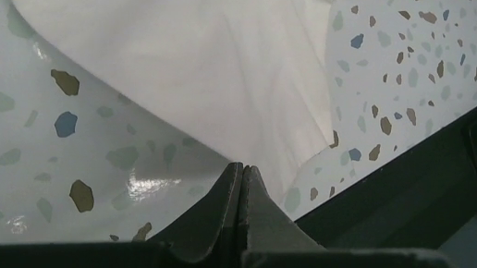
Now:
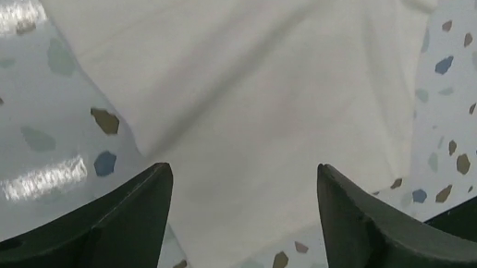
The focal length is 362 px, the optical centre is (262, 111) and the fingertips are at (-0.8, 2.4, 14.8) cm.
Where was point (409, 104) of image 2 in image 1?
[325, 78]
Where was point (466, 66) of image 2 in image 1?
[374, 42]
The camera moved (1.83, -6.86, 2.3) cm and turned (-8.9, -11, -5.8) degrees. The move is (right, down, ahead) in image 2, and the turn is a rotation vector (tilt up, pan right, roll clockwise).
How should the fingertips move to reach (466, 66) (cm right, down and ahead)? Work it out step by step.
In image 1: (374, 42)
Lens distortion: small
Without the rotation = (374, 42) rotated by (8.9, 11, 5.8) degrees = (474, -10)
Disparity in y = -10 - 66 = -76 px
Pixels from centre = -10 - 111 = -121 px
Depth = (focal length × move down - pixels from centre × move ahead) / disparity = (362 × (-6.86) - (-121) × 2.3) / (-76) = (-2483.32 - (-278.3)) / (-76) = -2205.02 / (-76) = 29.0 cm
Right of the camera = (x - centre x) × depth / focal length = (466 - 262) × 29.0 / 362 = 16.3 cm
Down from the camera = (y - centre y) × depth / focal length = (66 - 111) × 29.0 / 362 = -3.6 cm
From the fingertips = (right, down, depth) - fingertips = (16.3, -3.6, 29.0) - (-0.8, 2.4, 14.8) = (17.1, -6.0, 14.2) cm
Is that point where the fingertips would close? no
